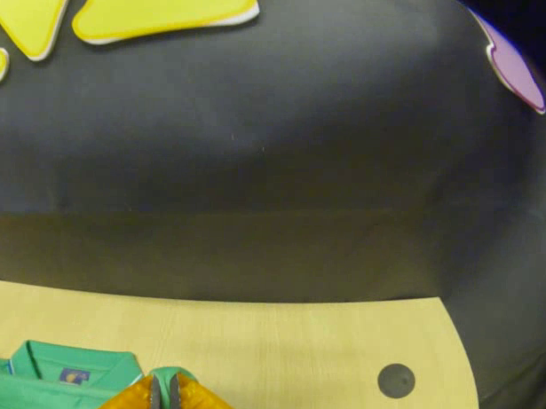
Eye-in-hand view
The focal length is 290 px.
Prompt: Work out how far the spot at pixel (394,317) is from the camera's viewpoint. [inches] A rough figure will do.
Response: 14

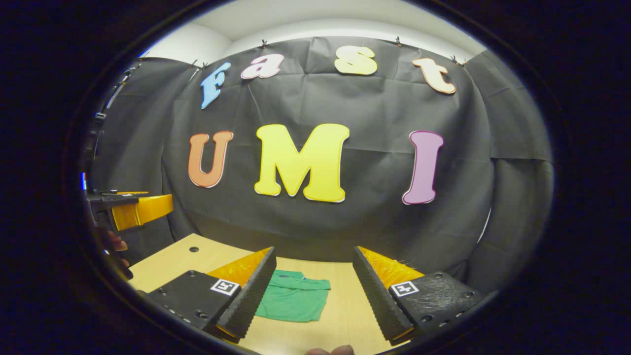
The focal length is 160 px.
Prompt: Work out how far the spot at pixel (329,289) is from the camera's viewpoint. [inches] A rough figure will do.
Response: 18

